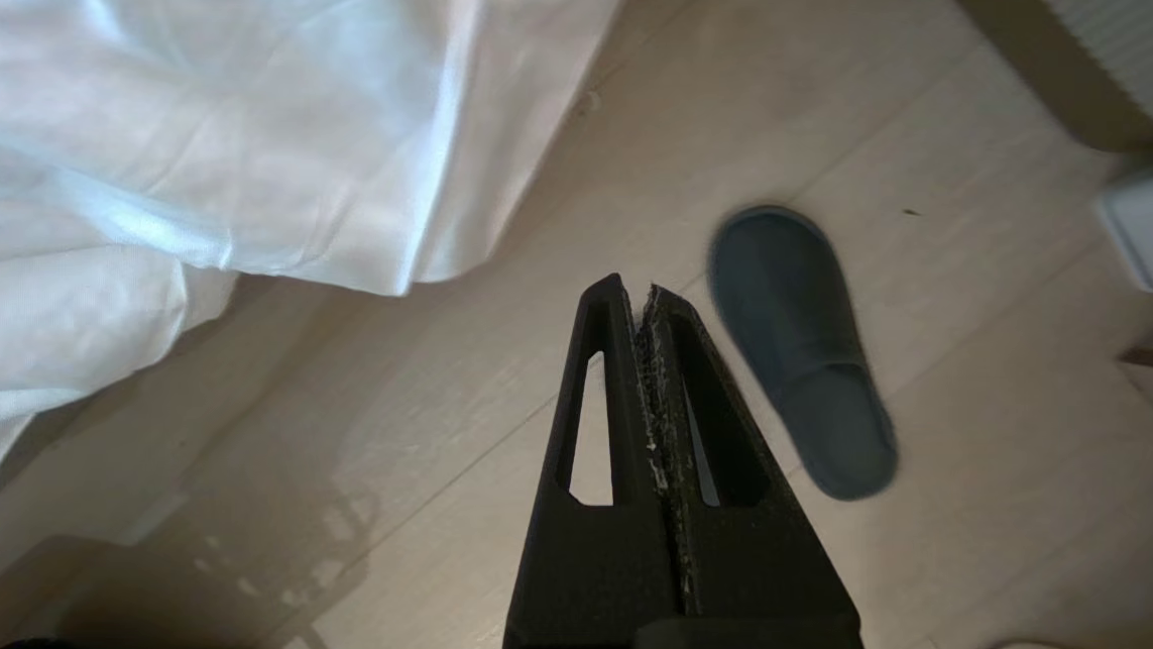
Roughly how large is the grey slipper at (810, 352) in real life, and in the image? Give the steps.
True span ≈ 29.2 cm
Endpoints: (740, 212), (880, 492)
Span in the image = √((880 - 740)² + (492 - 212)²) = 313 px
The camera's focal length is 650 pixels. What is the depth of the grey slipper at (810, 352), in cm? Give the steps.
Distance = focal length × true span / span in the image = 650 × 29.2 / 313 = 60.6 cm
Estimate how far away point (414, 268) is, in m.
0.178
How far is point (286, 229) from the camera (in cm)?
15.9
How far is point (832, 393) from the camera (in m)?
0.575
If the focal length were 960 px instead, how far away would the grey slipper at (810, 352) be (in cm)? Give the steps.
Distance = focal length × true span / span in the image = 960 × 29.2 / 313 = 89.6 cm
